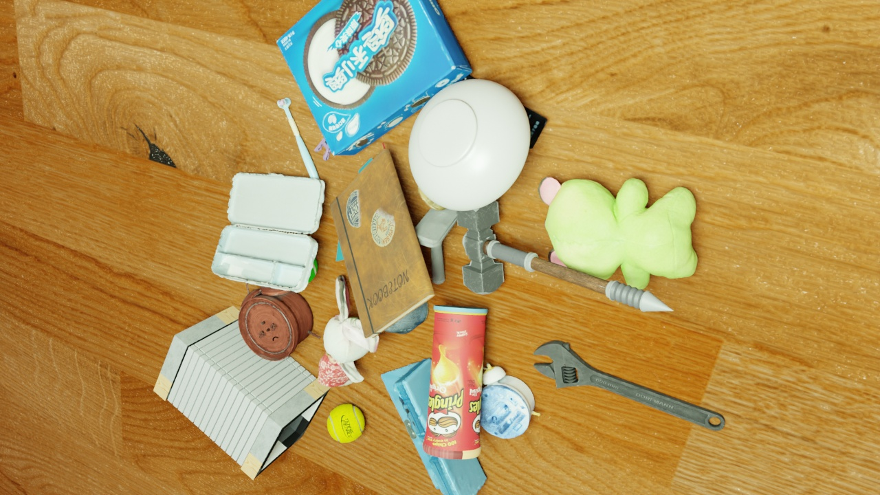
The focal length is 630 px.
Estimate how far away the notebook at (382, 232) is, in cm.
93.8
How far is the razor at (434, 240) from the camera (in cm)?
94.2
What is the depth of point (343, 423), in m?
1.076
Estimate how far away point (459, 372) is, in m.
0.891
